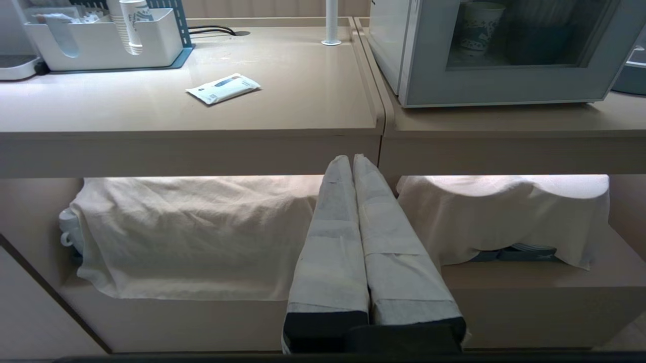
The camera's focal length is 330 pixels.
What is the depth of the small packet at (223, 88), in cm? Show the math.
True size ≈ 12.0 cm
Edge pixels: (197, 97), (252, 79)
Size in the image = √((252 − 197)² + (97 − 79)²) = 58 px
Depth = focal length × true size / size in the image = 330 × 12.0 / 58 = 68.3 cm
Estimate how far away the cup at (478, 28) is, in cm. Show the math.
True size ≈ 6.2 cm
Edge pixels: (462, 26), (494, 31)
Size in the image = √((494 − 462)² + (31 − 26)²) = 32 px
Depth = focal length × true size / size in the image = 330 × 6.2 / 32 = 63.9 cm
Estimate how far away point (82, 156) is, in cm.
58.8
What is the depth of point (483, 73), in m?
0.559
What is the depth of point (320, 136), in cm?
56.7
